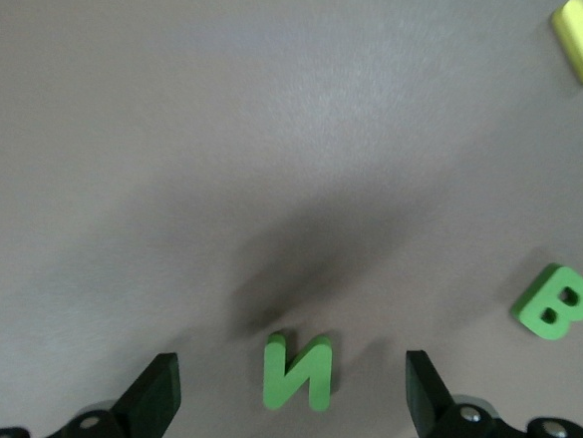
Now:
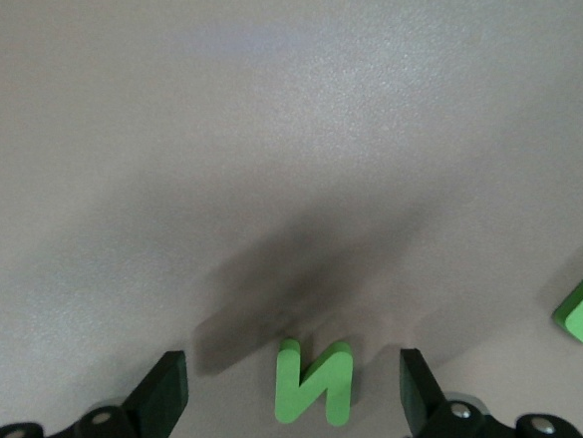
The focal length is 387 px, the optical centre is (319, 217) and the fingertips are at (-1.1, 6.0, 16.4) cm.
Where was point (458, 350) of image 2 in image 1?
[427, 343]
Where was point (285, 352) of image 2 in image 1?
[272, 346]
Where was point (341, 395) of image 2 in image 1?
[322, 384]
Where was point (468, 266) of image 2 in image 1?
[434, 267]
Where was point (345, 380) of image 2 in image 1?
[325, 370]
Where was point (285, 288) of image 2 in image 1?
[277, 287]
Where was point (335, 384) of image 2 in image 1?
[316, 374]
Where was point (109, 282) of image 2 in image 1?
[114, 285]
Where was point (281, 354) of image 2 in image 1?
[268, 347]
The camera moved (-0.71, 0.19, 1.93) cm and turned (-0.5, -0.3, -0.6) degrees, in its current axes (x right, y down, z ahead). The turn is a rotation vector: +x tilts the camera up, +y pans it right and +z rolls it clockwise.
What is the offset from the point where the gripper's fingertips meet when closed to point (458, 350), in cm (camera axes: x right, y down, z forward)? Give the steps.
In image 1: (427, 343)
Lens distortion: small
Without the rotation = (427, 343) rotated by (0.5, 0.3, 0.6) degrees = (428, 341)
Disparity in x = 428 - 458 = -30 px
Pixels from centre = 428 - 319 = 109 px
Depth = (focal length · move right - pixels from centre · move ahead) / disparity = (387 · (-0.71) - 109 · 1.93) / (-30) = (-274.77 - 210.37) / (-30) = -485.14 / (-30) = 16.2 cm
Right of the camera = (x - centre x) · depth / focal length = (458 - 319) · 16.2 / 387 = 5.8 cm
Down from the camera = (y - centre y) · depth / focal length = (350 - 217) · 16.2 / 387 = 5.6 cm
From the fingertips = (right, down, depth) - fingertips = (5.8, 5.6, 16.2) - (-1.1, 6.0, 16.4) = (6.9, -0.4, -0.2) cm
Between the fingers? no
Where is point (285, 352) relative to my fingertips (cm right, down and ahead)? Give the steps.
In image 1: (272, 346)
Lens distortion: small
Without the rotation = (272, 346) rotated by (0.5, 0.3, 0.6) degrees = (273, 342)
Disparity in x = 273 - 285 = -12 px
Pixels from centre = 273 - 319 = -46 px
Depth = (focal length · move right - pixels from centre · move ahead) / disparity = (387 · (-0.71) - (-46) · 1.93) / (-12) = (-274.77 - (-88.78)) / (-12) = -185.99 / (-12) = 15.5 cm
Right of the camera = (x - centre x) · depth / focal length = (285 - 319) · 15.5 / 387 = -1.4 cm
Down from the camera = (y - centre y) · depth / focal length = (352 - 217) · 15.5 / 387 = 5.4 cm
From the fingertips = (right, down, depth) - fingertips = (-1.4, 5.4, 15.5) - (-1.1, 6.0, 16.4) = (-0.3, -0.6, -0.9) cm
Between the fingers? yes
